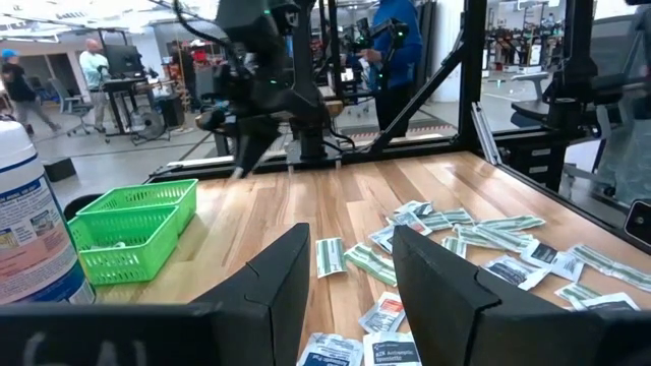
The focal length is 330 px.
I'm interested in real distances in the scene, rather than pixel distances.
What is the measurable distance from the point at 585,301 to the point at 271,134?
394 millimetres

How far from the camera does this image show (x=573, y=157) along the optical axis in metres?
2.975

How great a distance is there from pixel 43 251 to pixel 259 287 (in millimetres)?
338

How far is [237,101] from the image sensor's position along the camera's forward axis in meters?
0.420

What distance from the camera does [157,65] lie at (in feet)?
14.950

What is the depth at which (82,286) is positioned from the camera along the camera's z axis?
1.126 feet

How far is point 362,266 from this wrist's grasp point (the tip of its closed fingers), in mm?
304

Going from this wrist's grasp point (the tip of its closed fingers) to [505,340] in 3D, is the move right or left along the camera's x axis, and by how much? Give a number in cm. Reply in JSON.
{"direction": "right", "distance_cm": 1.9}

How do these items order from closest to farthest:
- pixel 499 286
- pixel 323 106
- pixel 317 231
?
pixel 499 286
pixel 317 231
pixel 323 106

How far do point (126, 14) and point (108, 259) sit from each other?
16.864 feet

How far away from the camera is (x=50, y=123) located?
4.779m

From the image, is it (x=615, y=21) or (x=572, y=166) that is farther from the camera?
(x=572, y=166)

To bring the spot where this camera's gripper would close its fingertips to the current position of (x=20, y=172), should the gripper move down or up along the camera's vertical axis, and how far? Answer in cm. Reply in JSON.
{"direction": "up", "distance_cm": 3.1}

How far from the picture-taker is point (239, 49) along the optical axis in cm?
42.2

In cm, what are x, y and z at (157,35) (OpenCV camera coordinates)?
(-231.8, -206.3, 445.0)

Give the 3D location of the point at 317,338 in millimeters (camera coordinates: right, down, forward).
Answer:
(-9, 141, 305)

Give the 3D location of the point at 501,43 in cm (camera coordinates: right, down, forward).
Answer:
(227.0, -186.6, 425.4)

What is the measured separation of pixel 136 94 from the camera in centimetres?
468.6

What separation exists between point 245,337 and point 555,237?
48.4cm

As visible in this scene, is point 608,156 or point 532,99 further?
point 532,99

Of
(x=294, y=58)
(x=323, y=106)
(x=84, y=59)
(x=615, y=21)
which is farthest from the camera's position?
(x=84, y=59)

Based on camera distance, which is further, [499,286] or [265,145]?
[265,145]

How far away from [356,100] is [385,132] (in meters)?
1.530

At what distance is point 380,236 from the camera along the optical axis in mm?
453

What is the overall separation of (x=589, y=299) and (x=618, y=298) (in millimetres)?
23

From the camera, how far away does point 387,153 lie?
77.3 cm

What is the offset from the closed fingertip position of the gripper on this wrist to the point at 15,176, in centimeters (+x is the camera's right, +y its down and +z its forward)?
(-27.5, -2.8, 16.8)
